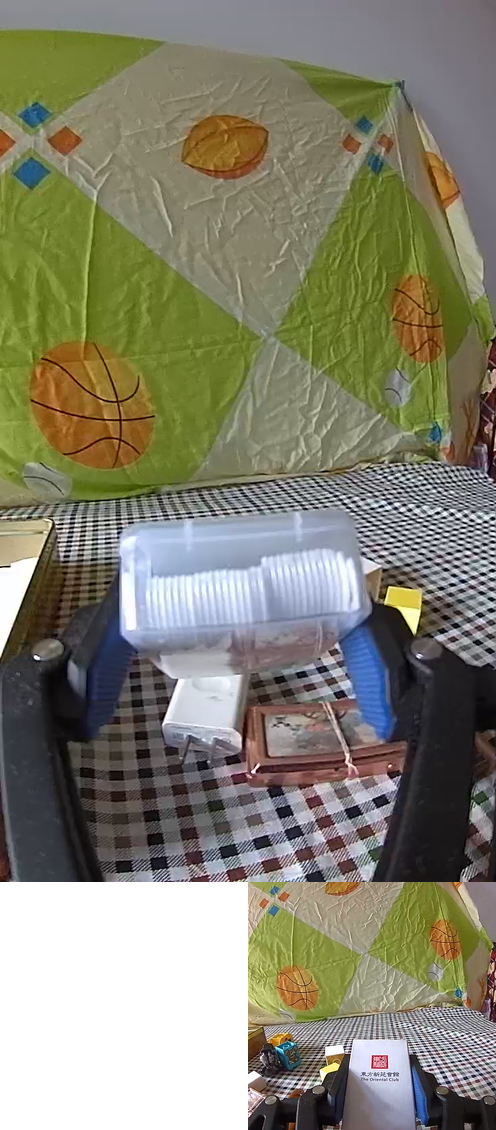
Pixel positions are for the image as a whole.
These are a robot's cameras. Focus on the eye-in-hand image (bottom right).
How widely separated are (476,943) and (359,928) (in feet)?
1.652

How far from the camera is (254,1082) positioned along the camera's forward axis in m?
0.176

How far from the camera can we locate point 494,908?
512mm

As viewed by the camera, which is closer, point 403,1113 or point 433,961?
point 403,1113

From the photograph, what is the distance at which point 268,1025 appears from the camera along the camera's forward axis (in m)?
0.548

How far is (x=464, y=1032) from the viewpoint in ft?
1.080

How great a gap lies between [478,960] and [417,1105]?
2.357ft

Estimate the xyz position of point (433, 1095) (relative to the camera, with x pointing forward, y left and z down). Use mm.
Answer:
(71, -31, 45)

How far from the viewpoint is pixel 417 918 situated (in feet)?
1.699

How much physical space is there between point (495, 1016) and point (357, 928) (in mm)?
631

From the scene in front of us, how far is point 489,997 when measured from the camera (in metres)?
0.582

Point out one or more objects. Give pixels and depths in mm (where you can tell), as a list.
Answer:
- cream block (334,1054): 239 mm
- yellow block (328,1071)
- blue bear-printed block (288,1055): 244 mm
- basketball-patterned sheet (337,939): 505 mm

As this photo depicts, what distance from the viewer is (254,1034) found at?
0.316 m

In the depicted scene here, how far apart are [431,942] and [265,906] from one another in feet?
2.124

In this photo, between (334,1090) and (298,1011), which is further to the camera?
(298,1011)

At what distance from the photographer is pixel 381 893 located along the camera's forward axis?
0.492m

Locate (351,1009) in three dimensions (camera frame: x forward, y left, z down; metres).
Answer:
(0.554, 0.070, 0.011)

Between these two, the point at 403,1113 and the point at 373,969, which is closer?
the point at 403,1113
